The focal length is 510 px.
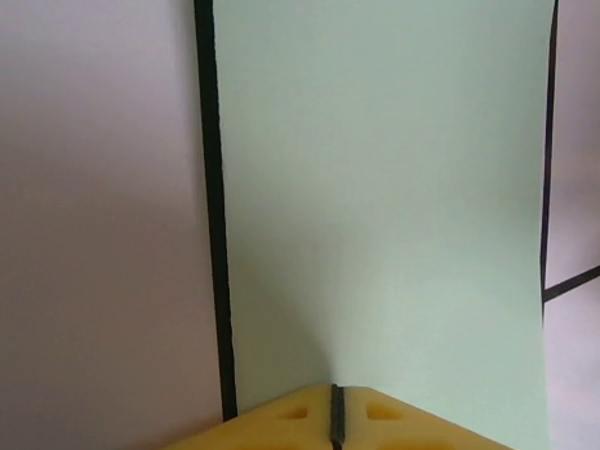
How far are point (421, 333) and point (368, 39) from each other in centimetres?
6.2

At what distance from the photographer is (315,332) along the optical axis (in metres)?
0.092

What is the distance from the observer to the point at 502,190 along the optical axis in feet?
0.406

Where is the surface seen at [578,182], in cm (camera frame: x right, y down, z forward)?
(8.4, -1.3, 14.8)

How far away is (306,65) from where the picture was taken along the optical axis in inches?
3.31

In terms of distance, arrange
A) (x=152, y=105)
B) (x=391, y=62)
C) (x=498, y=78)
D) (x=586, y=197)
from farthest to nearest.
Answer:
(x=586, y=197) → (x=498, y=78) → (x=391, y=62) → (x=152, y=105)

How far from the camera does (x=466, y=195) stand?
0.115 m

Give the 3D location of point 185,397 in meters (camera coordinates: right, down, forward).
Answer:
(-0.017, 0.026, 0.078)

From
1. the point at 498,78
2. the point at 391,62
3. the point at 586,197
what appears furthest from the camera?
the point at 586,197

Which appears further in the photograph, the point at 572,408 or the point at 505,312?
the point at 572,408

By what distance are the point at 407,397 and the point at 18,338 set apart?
78mm

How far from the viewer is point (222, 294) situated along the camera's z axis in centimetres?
7.9

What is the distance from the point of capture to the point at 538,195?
0.135m

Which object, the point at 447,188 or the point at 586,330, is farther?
the point at 586,330

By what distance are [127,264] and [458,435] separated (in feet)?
0.170

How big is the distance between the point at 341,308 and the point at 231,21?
5.3cm

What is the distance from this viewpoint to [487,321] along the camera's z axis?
0.126m

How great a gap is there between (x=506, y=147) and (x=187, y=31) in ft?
0.276

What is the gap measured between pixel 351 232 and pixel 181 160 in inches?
1.41

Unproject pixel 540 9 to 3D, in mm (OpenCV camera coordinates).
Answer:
(61, -54, 125)

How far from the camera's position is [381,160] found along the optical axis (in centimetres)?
9.7

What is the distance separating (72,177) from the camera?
6.5 cm
